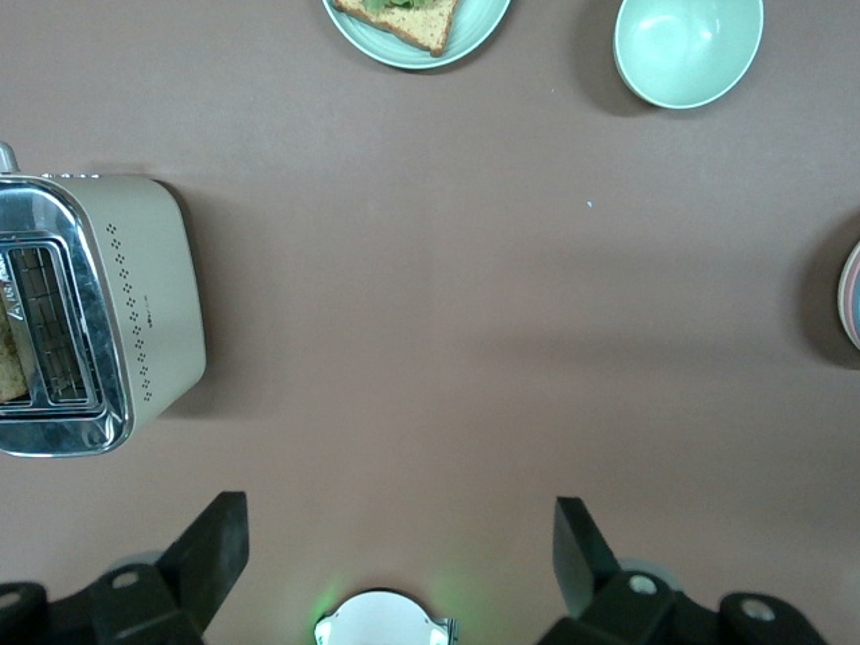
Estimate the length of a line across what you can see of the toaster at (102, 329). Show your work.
Real span ≈ 25.9 cm
Edges: (102, 175), (102, 452)
Apparent span = 452 - 175 = 277 px
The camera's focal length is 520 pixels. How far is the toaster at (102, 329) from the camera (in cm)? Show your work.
Depth = focal length · real span / apparent span = 520 · 25.9 / 277 = 48.6 cm
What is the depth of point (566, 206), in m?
0.575
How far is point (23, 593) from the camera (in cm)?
9.9
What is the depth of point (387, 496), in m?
0.677
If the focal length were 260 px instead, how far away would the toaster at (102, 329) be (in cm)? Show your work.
Depth = focal length · real span / apparent span = 260 · 25.9 / 277 = 24.3 cm
